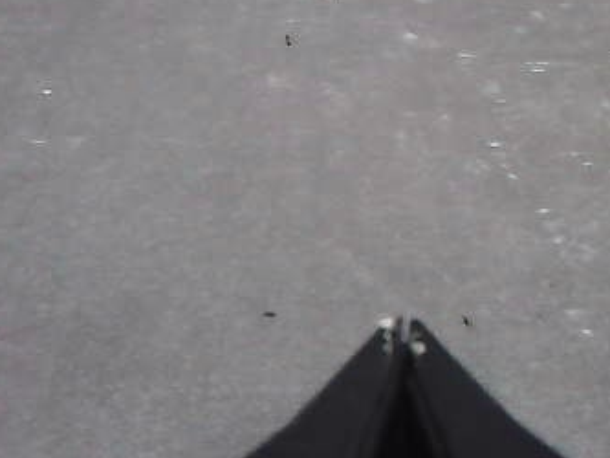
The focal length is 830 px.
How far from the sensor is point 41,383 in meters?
0.285

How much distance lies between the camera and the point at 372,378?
10.9 cm

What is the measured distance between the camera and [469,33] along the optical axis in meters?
0.523

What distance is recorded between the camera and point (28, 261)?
0.335 metres

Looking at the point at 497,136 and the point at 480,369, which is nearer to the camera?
the point at 480,369

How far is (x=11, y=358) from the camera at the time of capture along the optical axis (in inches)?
11.58

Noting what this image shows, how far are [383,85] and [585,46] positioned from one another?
148 mm

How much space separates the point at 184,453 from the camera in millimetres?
261

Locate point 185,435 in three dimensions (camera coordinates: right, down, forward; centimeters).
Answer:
(-3.6, 6.3, 26.6)

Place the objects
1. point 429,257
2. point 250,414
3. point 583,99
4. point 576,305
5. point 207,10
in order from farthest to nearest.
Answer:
point 207,10 > point 583,99 > point 429,257 > point 576,305 > point 250,414

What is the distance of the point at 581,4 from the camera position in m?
0.567

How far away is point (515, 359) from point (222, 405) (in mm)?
101

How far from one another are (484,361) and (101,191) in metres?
0.183

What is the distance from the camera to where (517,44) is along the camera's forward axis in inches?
20.07

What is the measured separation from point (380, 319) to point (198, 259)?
7.8cm

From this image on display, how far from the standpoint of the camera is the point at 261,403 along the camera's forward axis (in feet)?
0.903

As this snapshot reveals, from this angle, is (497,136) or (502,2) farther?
(502,2)

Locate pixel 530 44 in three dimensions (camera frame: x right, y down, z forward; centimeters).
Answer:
(14.2, -11.7, 51.0)

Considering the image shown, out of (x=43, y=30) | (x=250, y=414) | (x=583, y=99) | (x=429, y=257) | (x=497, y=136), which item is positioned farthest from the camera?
(x=43, y=30)

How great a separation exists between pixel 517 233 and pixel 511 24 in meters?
0.237

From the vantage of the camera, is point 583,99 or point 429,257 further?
point 583,99

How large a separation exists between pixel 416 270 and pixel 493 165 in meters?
0.094

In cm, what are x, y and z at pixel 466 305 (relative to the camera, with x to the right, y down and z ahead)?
(6.1, 2.9, 31.2)
